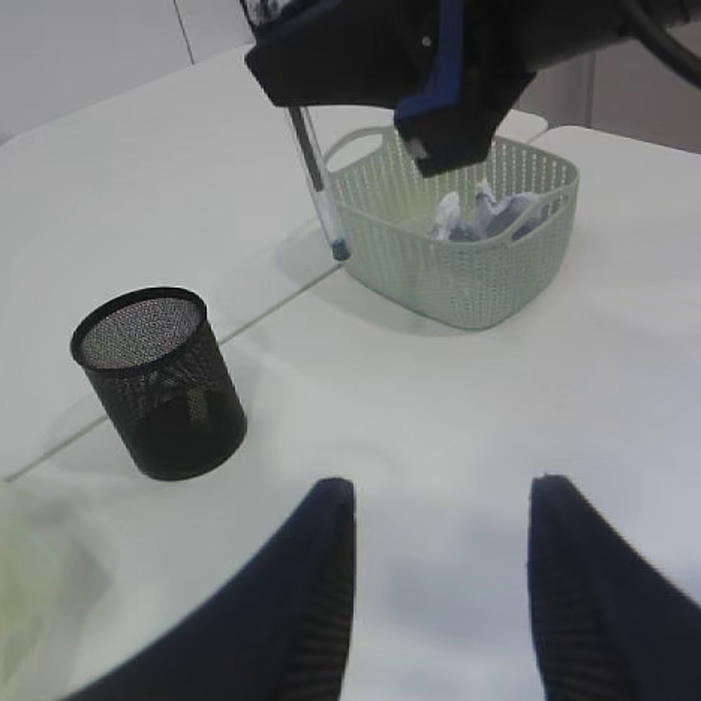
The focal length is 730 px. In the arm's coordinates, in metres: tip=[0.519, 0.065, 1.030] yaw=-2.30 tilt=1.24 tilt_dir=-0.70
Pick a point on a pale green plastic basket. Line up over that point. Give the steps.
Pale green plastic basket: pixel (468, 285)
Where the gripper would land: below the image
Offset right in the image ≈ 0.007 m
Offset up in the image ≈ 0.371 m
Image right, in the arm's axes = (cos(yaw), sin(yaw)) = (cos(-2.30), sin(-2.30)) = (-0.666, -0.746)
Image up, in the arm's axes = (-sin(yaw), cos(yaw)) = (0.746, -0.666)
Move = offset right × image right + offset up × image up = 0.007 × (-0.666, -0.746) + 0.371 × (0.746, -0.666) = (0.272, -0.252) m
Target = tip + move = (0.519, 0.065) + (0.272, -0.252) = (0.791, -0.187) m
Length of the move = √(0.272² + (-0.252)²) = 0.371 m
Lined up already (within 0.02 m)? 0.371 ≥ 0.02, so no
